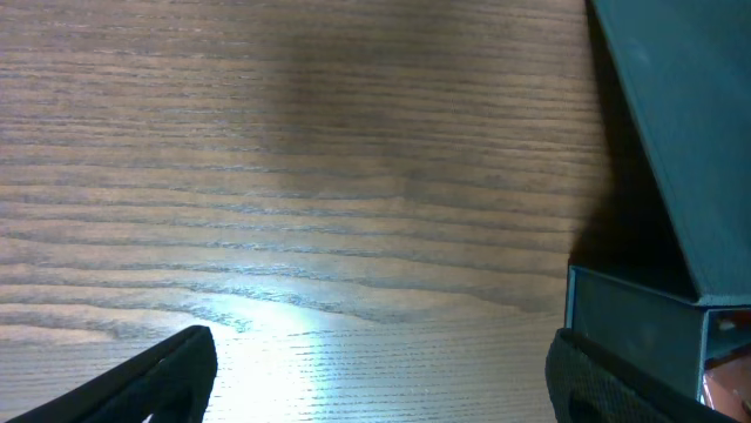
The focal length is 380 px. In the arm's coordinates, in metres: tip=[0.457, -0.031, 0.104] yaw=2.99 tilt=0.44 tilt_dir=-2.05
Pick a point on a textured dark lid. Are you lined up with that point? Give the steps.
Textured dark lid: pixel (678, 40)
Where the gripper would land: (345, 265)
Gap right in the image ~ 0.175 m
Gap up in the image ~ 0.121 m
Image right, in the arm's axes = (cos(yaw), sin(yaw)) = (cos(2.99), sin(2.99)) = (-0.989, 0.151)
Image up, in the arm's axes = (-sin(yaw), cos(yaw)) = (-0.151, -0.989)
Move = gap right * image right + gap up * image up = 0.175 * (-0.989, 0.151) + 0.121 * (-0.151, -0.989) = (-0.191, -0.093) m
Target = tip + move = (0.457, -0.031) + (-0.191, -0.093) = (0.266, -0.124) m
Distance to move = sqrt((-0.191)**2 + (-0.093)**2) = 0.212 m
Lined up (within 0.02 m)? 0.212 >= 0.02, so no
